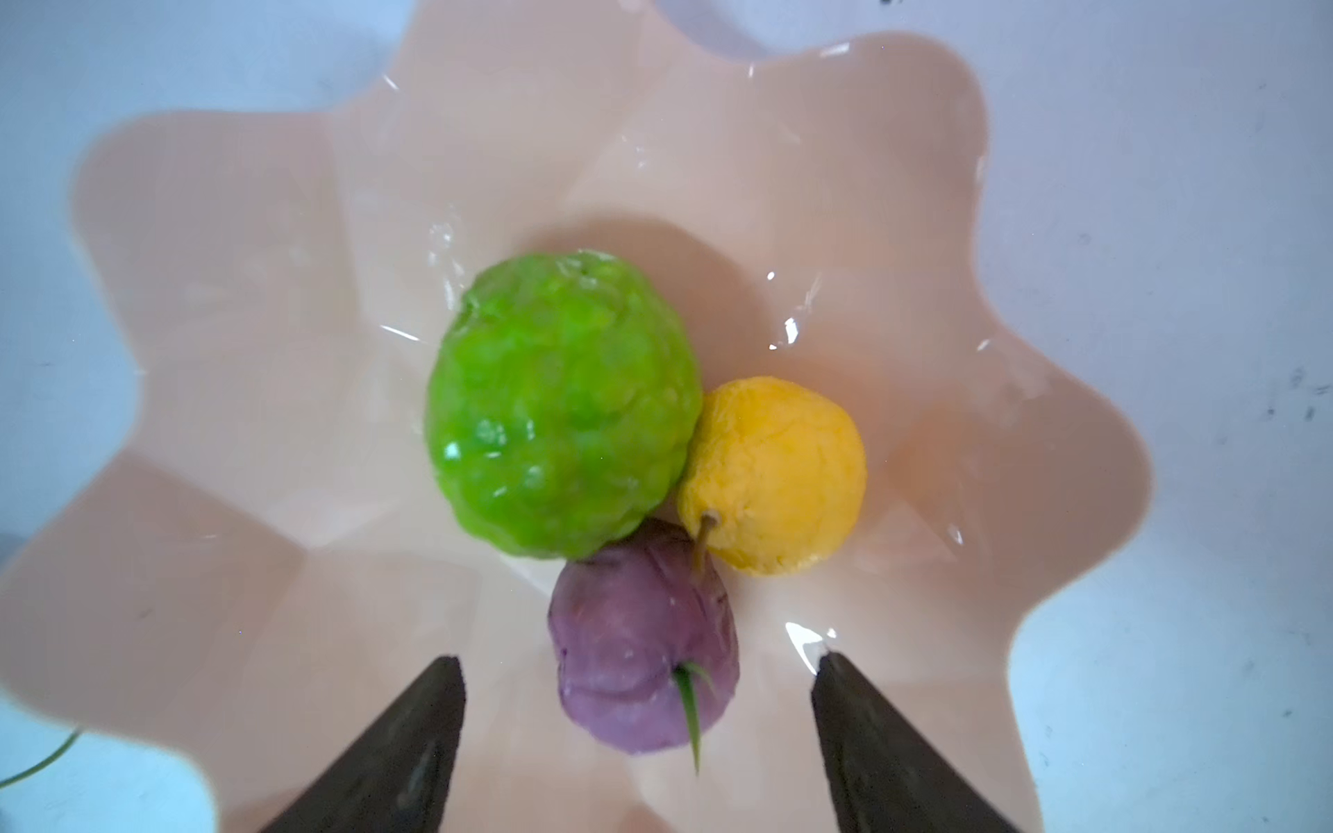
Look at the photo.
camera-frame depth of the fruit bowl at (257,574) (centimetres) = 13.3
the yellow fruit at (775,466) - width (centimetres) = 4.5
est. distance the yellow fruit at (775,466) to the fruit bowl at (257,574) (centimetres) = 14.6
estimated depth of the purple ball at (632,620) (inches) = 4.6
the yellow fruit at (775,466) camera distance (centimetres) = 10.8
